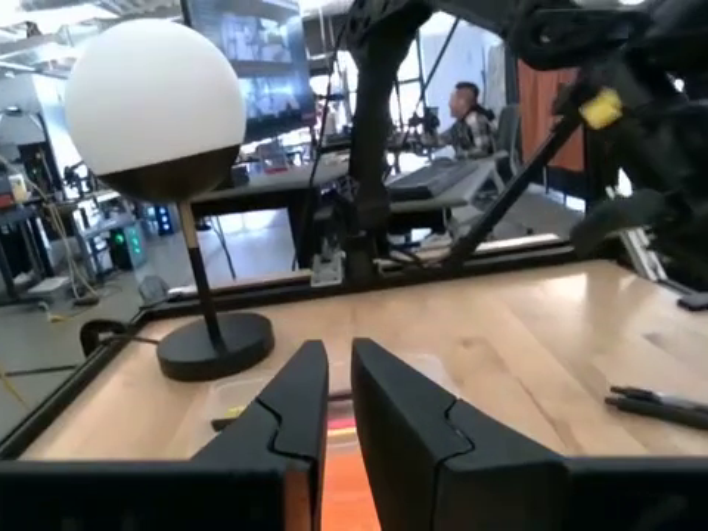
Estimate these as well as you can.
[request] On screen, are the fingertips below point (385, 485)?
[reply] No.
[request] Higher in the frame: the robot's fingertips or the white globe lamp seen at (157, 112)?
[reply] The white globe lamp seen at (157, 112).
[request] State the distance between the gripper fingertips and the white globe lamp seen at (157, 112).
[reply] 44.4 centimeters.
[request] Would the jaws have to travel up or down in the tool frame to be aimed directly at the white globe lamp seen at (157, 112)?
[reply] Up.
